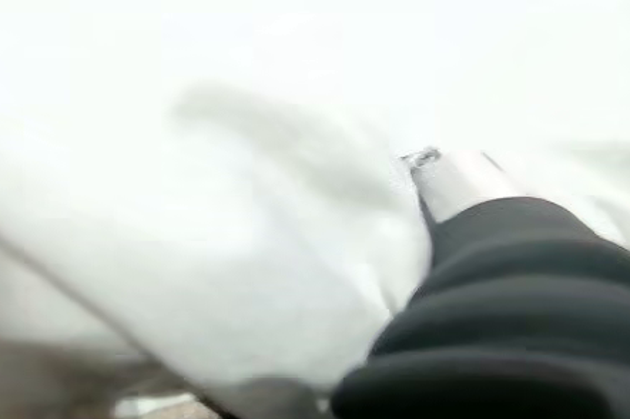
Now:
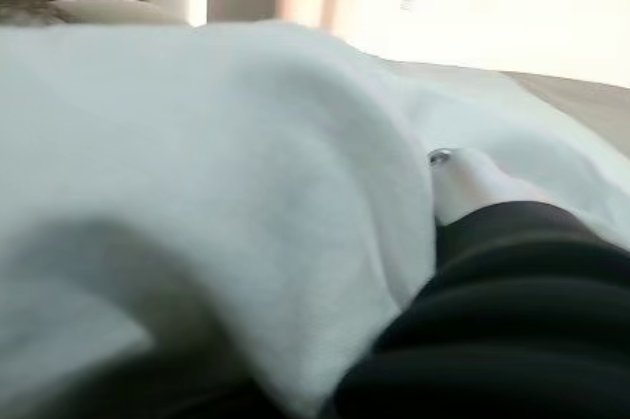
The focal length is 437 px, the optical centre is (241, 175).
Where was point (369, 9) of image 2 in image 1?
out of view
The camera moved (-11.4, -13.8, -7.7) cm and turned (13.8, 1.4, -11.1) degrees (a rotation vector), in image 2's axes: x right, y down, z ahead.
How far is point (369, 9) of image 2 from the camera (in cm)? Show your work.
Match in image 1: out of view, so can't triangulate
Depth ≈ 253.6 cm
